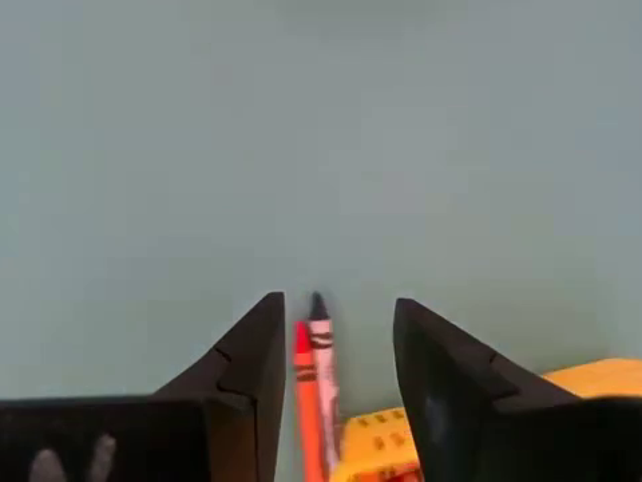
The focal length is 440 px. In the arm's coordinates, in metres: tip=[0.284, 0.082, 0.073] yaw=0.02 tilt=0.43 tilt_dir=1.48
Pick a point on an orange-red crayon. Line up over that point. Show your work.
Orange-red crayon: pixel (304, 363)
Spot straight below the gripper: (318, 299)
Error right in the picture: about -0.006 m
Error up in the picture: about -0.026 m
Picture right, in the arm's axes = (cos(yaw), sin(yaw)) = (cos(0.02), sin(0.02)) = (1.000, 0.020)
Picture up, in the arm's axes = (-sin(yaw), cos(yaw)) = (-0.020, 1.000)
Move = error right * picture right + error up * picture up = -0.006 * (1.000, 0.020) + (-0.026) * (-0.020, 1.000) = (-0.005, -0.026) m
New position = tip + move = (0.284, 0.082) + (-0.005, -0.026) = (0.279, 0.056) m
Length of the move = sqrt((-0.005)^2 + (-0.026)^2) = 0.026 m
Lined up before the move (within 0.02 m)? 0.026 >= 0.02, so no
